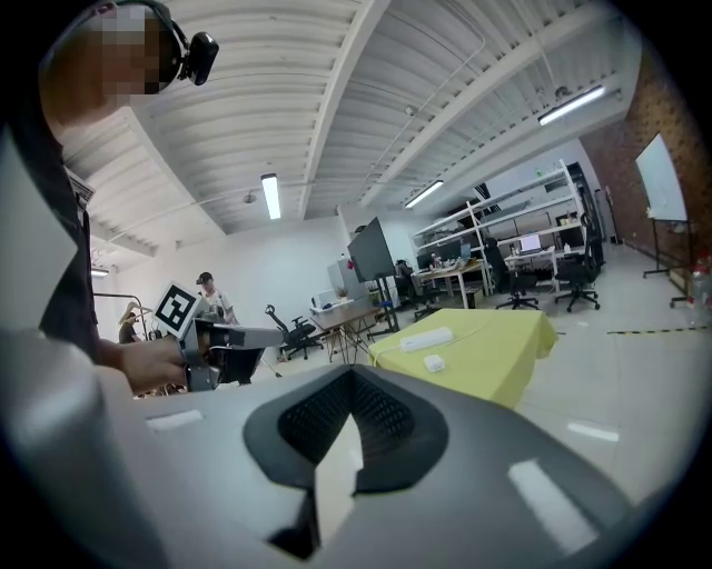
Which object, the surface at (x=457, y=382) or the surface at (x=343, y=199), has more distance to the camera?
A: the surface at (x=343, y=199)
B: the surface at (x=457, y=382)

A

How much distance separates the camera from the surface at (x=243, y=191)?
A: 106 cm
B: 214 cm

B

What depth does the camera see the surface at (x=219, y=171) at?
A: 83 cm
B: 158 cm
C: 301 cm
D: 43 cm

B

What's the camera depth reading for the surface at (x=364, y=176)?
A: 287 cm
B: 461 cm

A

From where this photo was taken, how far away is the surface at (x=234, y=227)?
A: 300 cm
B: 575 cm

A

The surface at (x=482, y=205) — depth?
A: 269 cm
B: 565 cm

A

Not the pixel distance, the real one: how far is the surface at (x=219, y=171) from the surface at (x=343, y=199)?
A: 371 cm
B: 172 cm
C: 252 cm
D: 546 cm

C

